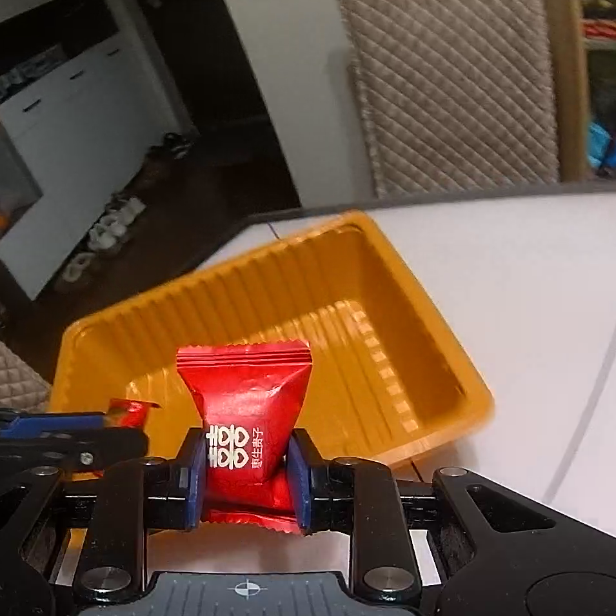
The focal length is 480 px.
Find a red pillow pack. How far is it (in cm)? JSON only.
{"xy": [246, 389], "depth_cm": 14.2}
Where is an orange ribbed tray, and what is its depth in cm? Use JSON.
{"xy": [396, 389], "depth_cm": 32.3}
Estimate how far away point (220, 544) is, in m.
0.29
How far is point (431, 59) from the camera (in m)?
0.83
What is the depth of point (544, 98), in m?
0.79
